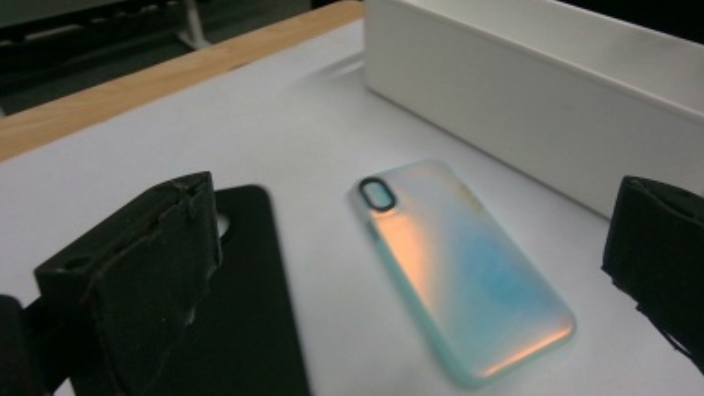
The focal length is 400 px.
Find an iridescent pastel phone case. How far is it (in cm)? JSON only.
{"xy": [492, 312], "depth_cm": 21.7}
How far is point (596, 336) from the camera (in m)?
0.210
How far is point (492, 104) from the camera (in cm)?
28.2
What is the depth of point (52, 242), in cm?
23.2
